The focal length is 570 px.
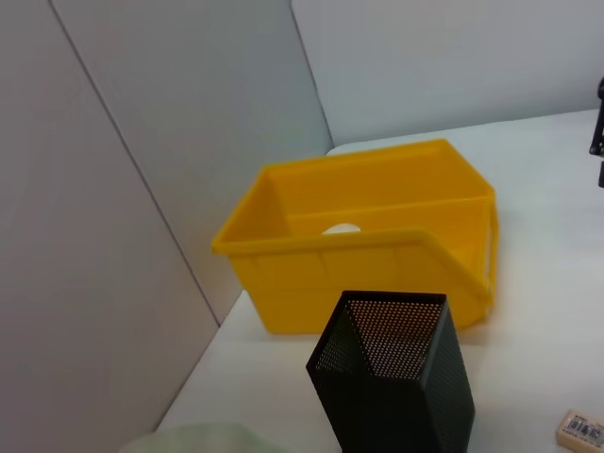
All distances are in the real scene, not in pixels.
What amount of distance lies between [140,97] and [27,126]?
12.3 centimetres

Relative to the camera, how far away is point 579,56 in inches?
28.51

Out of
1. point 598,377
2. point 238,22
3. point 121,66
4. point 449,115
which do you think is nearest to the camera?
point 598,377

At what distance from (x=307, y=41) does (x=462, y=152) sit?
0.27 metres

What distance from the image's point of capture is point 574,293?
1.566 ft

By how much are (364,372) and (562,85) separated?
0.53 m

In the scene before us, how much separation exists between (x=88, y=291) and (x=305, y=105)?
0.47 m

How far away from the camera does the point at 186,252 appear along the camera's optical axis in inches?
21.67

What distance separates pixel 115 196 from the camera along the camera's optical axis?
18.59 inches

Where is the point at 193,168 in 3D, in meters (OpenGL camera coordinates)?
(-0.101, 0.060, -0.569)

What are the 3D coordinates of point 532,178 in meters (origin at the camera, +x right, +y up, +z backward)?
(0.259, 0.055, -0.633)

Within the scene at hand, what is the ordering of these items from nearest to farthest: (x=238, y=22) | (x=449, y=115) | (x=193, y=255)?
(x=193, y=255) → (x=238, y=22) → (x=449, y=115)

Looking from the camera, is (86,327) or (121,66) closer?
(86,327)

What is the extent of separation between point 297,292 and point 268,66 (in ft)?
1.14

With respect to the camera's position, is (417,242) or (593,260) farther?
(593,260)

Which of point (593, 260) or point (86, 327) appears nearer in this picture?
point (86, 327)

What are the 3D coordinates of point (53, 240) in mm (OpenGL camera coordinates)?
(-173, -8, -415)

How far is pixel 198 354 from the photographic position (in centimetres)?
55.9

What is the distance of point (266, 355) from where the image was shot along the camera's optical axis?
534mm

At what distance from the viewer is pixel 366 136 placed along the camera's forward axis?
876mm

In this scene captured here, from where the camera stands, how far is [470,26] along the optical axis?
741mm

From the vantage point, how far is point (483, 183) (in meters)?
0.52

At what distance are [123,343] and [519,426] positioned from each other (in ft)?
1.00
